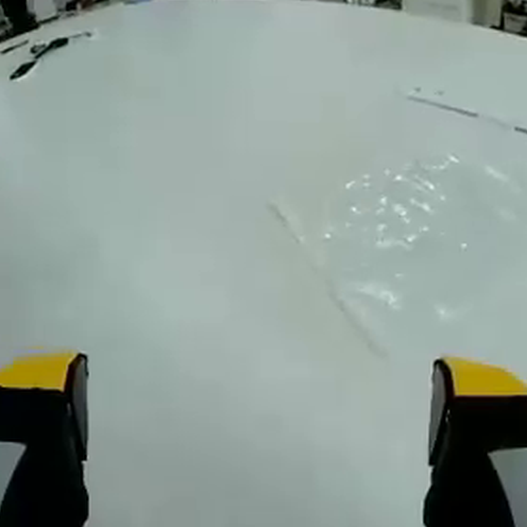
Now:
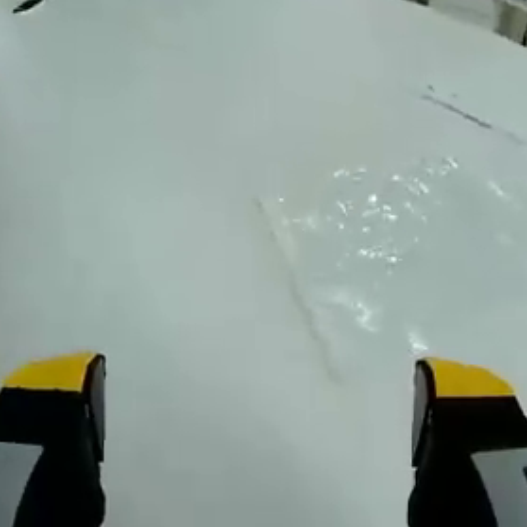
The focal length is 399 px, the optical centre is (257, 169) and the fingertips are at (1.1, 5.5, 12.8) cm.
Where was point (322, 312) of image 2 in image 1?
[353, 302]
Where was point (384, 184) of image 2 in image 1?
[388, 184]
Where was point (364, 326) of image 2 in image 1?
[394, 307]
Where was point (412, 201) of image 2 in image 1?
[418, 196]
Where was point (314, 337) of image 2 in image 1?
[353, 326]
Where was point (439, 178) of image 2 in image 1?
[439, 173]
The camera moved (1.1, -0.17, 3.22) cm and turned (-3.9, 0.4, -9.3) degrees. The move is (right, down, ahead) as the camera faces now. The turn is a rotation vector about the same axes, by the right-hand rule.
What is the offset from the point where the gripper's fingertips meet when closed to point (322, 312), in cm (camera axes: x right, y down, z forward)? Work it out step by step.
In image 1: (353, 302)
Lens distortion: too large to triangulate
Depth ≈ 21.2 cm
Right of the camera ≈ 3.6 cm
Down from the camera ≈ 8.0 cm
From the fingertips = (right, down, depth) − fingertips = (3.6, 8.0, 21.2) − (1.1, 5.5, 12.8) = (2.5, 2.5, 8.4) cm
Between the fingers? no
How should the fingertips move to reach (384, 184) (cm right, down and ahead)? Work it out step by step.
In image 1: (388, 184)
Lens distortion: small
Without the rotation = (388, 184) rotated by (3.9, -0.4, 9.3) degrees = (383, 178)
Shift in y = 178 − 184 = -6 px, too small to triangulate
Depth ≈ 31.2 cm
Right of the camera ≈ 10.3 cm
Down from the camera ≈ 1.2 cm
From the fingertips = (right, down, depth) − fingertips = (10.3, 1.2, 31.2) − (1.1, 5.5, 12.8) = (9.2, -4.3, 18.4) cm
Between the fingers? no
